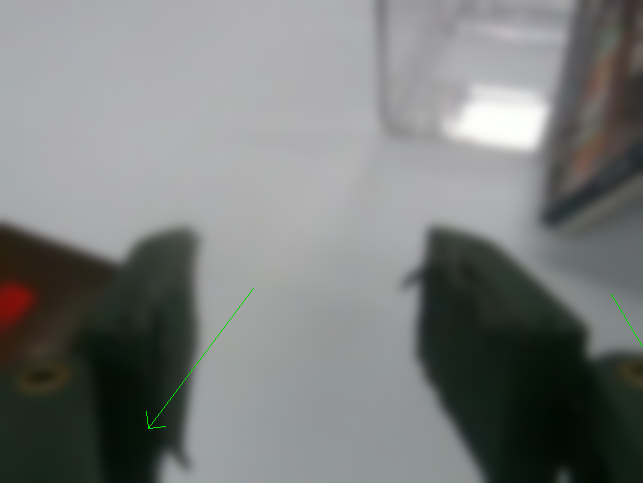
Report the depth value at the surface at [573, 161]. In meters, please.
0.248 m
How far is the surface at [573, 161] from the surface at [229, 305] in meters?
0.152 m
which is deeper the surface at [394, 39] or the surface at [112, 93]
The surface at [112, 93]
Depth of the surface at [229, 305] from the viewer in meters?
0.248 m
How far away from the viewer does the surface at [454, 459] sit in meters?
0.199 m
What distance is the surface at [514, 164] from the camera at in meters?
0.287 m
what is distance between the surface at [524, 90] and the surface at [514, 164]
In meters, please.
0.054 m
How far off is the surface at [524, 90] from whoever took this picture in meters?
0.317 m
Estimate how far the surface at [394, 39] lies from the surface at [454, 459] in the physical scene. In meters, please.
0.187 m
